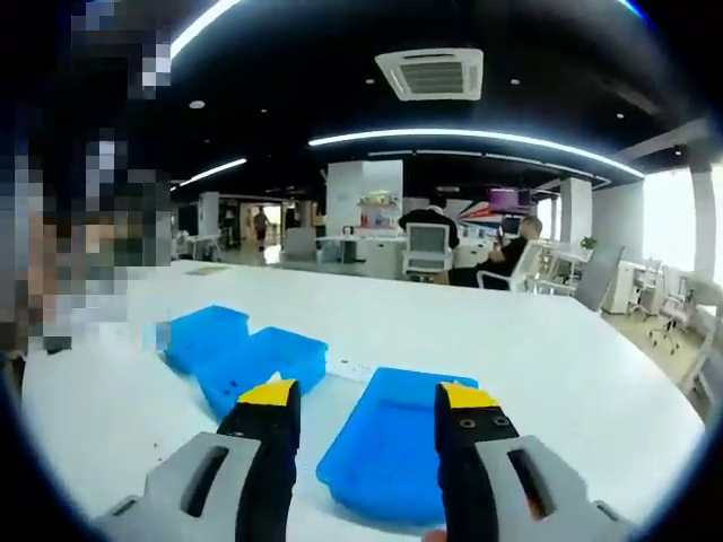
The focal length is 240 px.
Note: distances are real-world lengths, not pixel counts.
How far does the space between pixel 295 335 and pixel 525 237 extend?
202.4cm

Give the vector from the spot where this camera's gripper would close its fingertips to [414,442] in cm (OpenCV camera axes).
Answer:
(4.0, 12.7, 8.2)

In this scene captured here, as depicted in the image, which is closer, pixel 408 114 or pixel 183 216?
pixel 408 114

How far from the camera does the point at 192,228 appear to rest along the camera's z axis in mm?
4175

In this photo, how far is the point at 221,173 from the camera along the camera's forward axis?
4.037m

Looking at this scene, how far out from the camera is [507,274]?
1.699m

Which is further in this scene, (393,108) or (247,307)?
(393,108)

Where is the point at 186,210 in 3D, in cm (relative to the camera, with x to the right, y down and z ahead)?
(-397.7, -138.9, 410.4)

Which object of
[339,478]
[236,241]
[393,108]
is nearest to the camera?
[339,478]

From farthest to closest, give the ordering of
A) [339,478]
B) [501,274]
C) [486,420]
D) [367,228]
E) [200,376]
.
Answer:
[367,228]
[501,274]
[200,376]
[339,478]
[486,420]

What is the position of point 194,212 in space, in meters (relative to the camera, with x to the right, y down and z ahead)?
(-3.726, -1.312, 4.131)

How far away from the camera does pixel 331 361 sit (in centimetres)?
38.3

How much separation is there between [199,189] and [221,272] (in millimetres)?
4546

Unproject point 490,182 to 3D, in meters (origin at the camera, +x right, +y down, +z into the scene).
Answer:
(2.649, -1.937, 4.369)

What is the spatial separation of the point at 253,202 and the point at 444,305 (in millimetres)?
4607

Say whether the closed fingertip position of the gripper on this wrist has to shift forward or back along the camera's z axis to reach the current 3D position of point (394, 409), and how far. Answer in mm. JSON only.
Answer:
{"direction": "forward", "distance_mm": 137}

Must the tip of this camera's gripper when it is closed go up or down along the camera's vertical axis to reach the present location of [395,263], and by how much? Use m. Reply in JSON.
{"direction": "up", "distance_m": 0.177}

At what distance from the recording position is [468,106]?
2234 millimetres

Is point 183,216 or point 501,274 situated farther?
point 183,216

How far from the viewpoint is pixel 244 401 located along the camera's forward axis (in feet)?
0.244

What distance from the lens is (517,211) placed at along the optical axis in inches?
93.51

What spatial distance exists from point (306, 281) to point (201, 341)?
61.2cm

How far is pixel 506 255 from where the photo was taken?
171.8 centimetres

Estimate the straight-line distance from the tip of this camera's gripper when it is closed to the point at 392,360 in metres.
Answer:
0.280

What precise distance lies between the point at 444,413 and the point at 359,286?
796 mm

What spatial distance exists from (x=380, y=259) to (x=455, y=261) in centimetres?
97.3

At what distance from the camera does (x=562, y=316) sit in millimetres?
533
